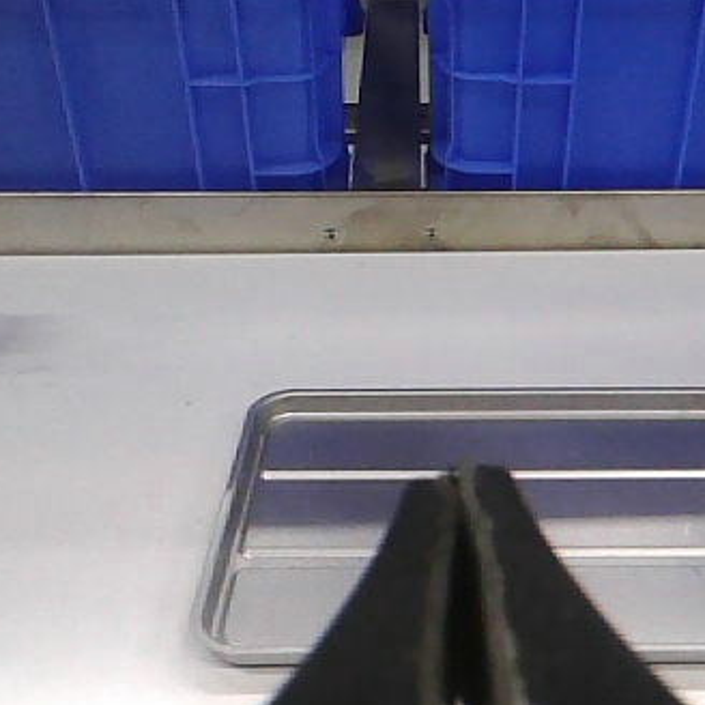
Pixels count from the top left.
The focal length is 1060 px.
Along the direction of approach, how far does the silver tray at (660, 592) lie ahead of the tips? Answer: Approx. 7.9 inches.
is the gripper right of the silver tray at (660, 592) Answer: No.
